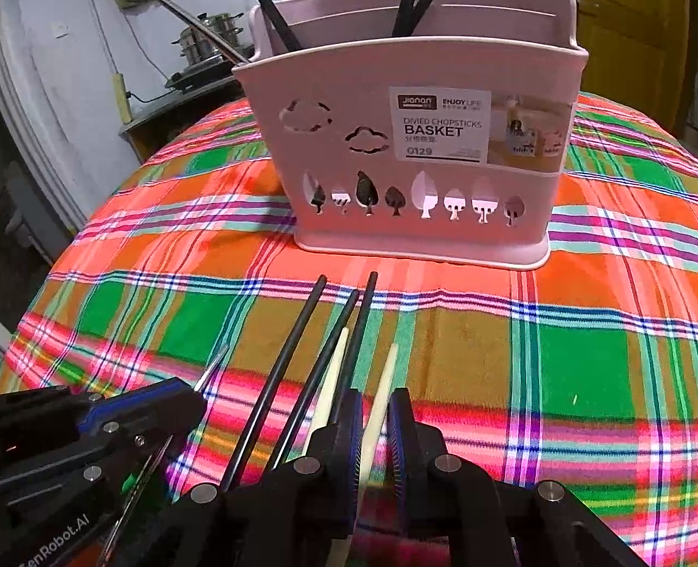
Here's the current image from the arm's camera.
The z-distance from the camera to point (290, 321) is 6 inches.
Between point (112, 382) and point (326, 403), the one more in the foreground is point (326, 403).
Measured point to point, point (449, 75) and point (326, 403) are 5 inches apart.
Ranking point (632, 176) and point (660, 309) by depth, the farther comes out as point (632, 176).
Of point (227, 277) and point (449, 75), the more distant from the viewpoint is point (227, 277).
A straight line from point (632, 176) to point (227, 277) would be 12 inches long.
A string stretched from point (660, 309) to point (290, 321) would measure 7 inches.
